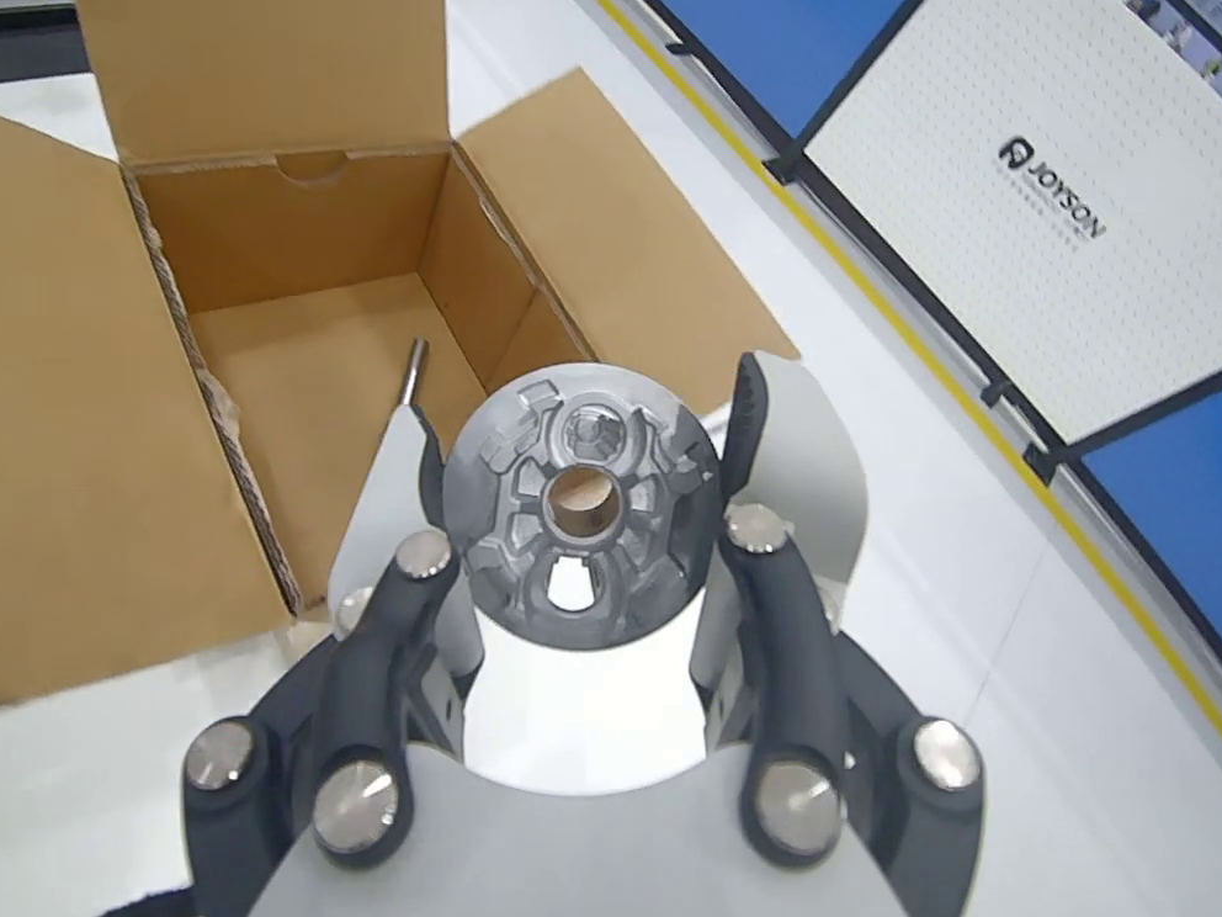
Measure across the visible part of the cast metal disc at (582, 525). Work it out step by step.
Actual size ≈ 5.5 cm
Opposite edges: (582, 362), (582, 651)
Size in pixels = 651 - 362 = 289 px
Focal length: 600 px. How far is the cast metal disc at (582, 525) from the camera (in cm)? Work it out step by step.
Depth = focal length * actual size / size in pixels = 600 * 5.5 / 289 = 11.4 cm
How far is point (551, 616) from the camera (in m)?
0.11
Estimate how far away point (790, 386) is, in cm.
10.7
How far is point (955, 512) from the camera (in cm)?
172.1
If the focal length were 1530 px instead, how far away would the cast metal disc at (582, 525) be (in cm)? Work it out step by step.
Depth = focal length * actual size / size in pixels = 1530 * 5.5 / 289 = 29.1 cm
